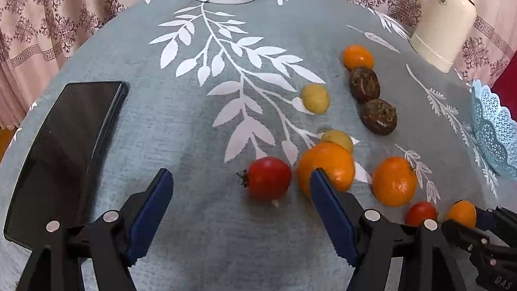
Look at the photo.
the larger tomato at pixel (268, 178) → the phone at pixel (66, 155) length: 0.147 m
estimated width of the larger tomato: 0.030 m
